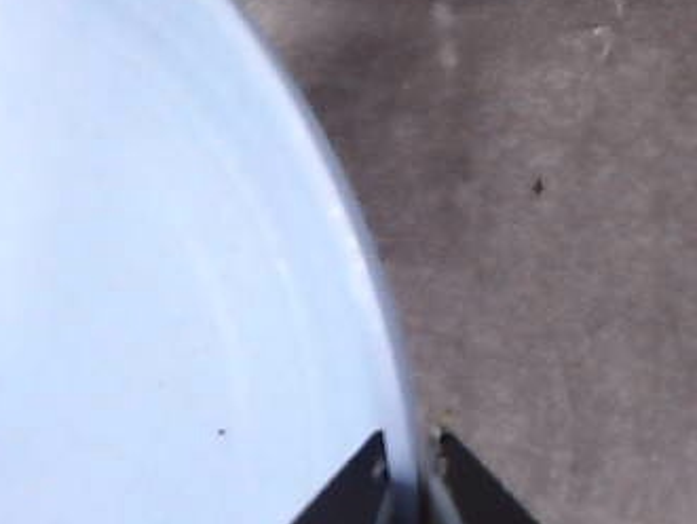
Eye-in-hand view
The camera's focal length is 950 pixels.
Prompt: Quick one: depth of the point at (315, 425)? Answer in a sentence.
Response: The point at (315, 425) sits 5.9 in from the camera.

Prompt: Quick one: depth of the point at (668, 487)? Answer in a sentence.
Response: The point at (668, 487) sits 9.6 in from the camera.

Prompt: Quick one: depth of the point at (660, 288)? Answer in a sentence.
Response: The point at (660, 288) sits 10.1 in from the camera.

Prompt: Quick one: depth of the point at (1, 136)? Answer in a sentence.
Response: The point at (1, 136) sits 6.9 in from the camera.

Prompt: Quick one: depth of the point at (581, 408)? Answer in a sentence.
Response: The point at (581, 408) sits 10.2 in from the camera.

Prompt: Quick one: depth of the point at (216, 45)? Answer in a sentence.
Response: The point at (216, 45) sits 5.5 in from the camera.

